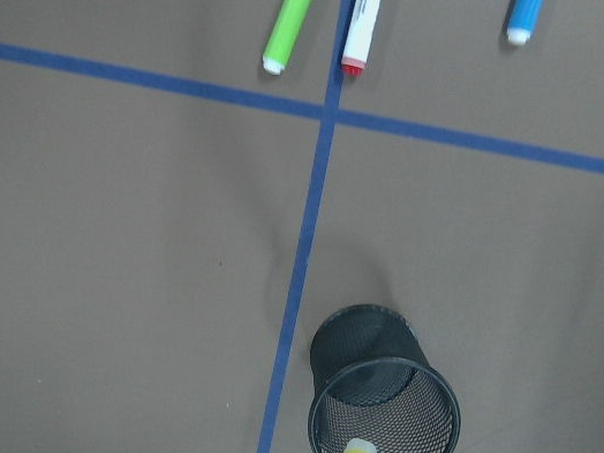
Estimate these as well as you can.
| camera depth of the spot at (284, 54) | 0.35 meters |
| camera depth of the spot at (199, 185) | 0.38 meters |
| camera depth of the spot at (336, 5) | 0.35 meters |
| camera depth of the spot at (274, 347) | 0.40 meters |
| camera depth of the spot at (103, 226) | 0.38 meters |
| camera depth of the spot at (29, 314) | 0.39 meters |
